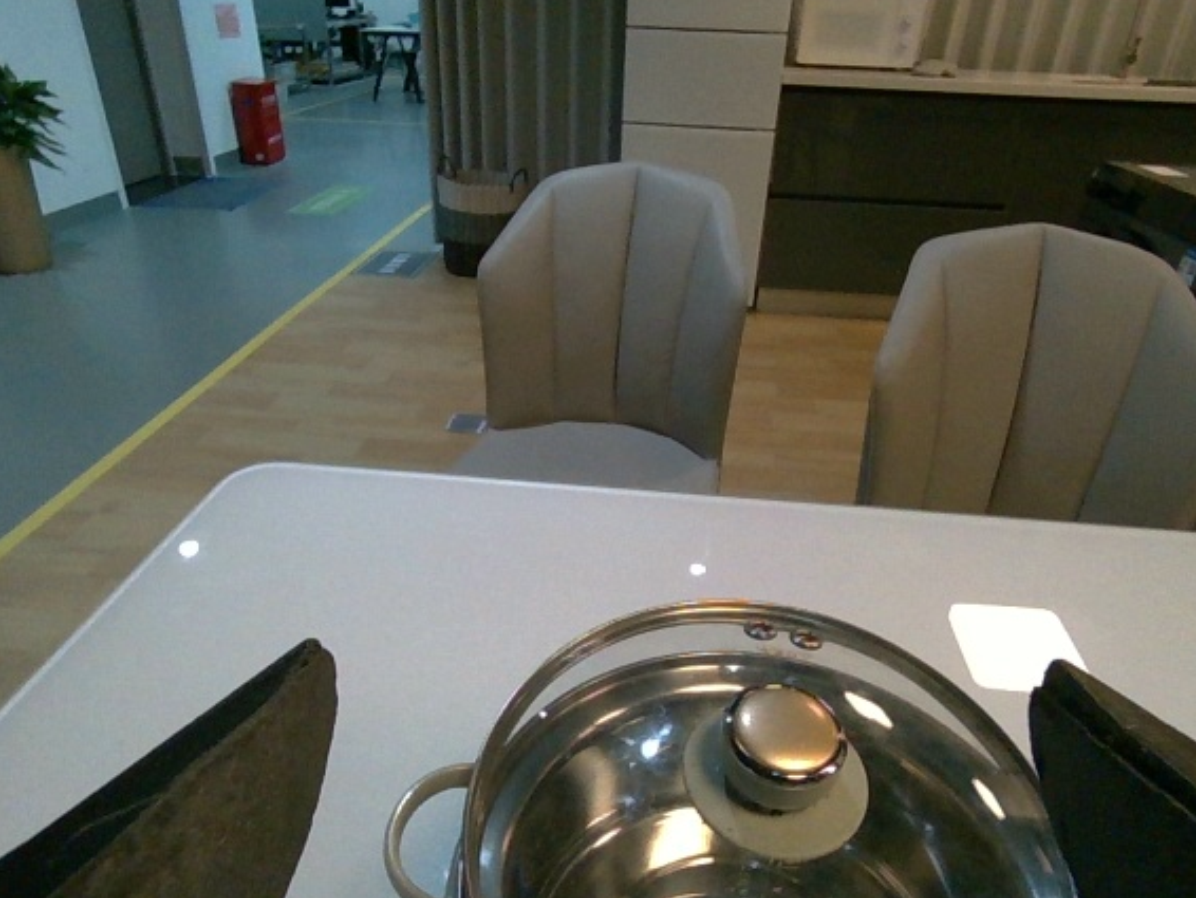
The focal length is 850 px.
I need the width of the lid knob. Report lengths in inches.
Just about 1.7 inches.

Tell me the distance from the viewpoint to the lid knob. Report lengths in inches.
That's 11.9 inches.

